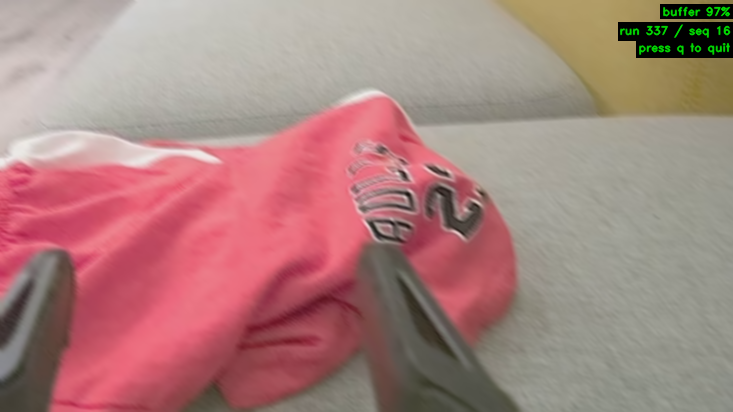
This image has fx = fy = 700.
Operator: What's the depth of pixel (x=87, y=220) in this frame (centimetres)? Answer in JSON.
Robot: {"value_cm": 25.1}
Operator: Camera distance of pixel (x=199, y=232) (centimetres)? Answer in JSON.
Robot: {"value_cm": 25.6}
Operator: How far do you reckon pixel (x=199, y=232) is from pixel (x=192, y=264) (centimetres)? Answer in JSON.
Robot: {"value_cm": 1.6}
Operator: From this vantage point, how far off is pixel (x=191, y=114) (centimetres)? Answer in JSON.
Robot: {"value_cm": 64.6}
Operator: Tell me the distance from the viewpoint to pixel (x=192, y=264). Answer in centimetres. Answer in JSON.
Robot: {"value_cm": 24.4}
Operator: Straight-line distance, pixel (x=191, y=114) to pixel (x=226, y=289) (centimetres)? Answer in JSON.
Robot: {"value_cm": 44.7}
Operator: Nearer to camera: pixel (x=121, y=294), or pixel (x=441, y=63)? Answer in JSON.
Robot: {"value": "pixel (x=121, y=294)"}
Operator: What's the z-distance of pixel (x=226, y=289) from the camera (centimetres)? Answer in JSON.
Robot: {"value_cm": 23.1}
